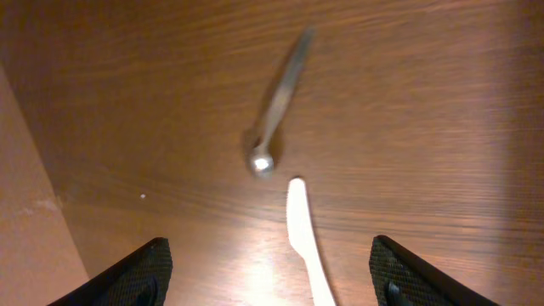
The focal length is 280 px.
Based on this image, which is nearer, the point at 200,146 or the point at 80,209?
the point at 200,146

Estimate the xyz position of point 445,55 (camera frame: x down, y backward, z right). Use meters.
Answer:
(-0.063, -0.176, 0.111)

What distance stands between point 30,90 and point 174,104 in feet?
0.84

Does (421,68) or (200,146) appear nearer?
(421,68)

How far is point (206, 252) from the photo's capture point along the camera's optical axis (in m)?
0.33

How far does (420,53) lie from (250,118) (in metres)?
0.14

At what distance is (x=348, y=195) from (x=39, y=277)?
51.2cm

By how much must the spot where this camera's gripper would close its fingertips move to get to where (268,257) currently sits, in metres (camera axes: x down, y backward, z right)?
(0.076, -0.198, -0.004)

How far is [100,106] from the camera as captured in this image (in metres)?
0.33

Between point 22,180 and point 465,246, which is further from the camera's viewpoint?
point 22,180

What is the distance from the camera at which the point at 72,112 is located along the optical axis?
35.2cm

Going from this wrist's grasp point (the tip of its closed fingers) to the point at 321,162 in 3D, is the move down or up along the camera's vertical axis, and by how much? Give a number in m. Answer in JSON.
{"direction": "up", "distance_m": 0.026}

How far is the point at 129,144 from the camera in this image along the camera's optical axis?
0.33 meters

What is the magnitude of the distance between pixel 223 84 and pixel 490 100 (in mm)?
199

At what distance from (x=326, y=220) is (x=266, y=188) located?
6.4 centimetres

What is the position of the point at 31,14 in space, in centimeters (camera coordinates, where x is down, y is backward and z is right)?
(-16.5, -32.5, -28.7)

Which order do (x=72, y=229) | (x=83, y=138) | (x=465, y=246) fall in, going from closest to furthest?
(x=465, y=246) → (x=83, y=138) → (x=72, y=229)

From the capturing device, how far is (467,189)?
0.641 feet

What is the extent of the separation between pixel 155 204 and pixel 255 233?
0.14 meters

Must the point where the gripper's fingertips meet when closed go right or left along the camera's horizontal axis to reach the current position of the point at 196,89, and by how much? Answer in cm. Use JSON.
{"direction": "left", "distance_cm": 7.2}

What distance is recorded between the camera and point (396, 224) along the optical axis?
0.23 metres

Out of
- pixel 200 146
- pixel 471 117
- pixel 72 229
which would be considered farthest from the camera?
pixel 72 229

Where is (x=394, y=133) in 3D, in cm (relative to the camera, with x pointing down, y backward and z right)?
(-1.5, -20.3, 9.0)

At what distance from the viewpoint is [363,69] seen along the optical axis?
198mm

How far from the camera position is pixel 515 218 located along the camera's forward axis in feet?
0.62

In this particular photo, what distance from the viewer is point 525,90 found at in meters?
0.17

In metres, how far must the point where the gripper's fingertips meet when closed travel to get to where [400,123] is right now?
0.15
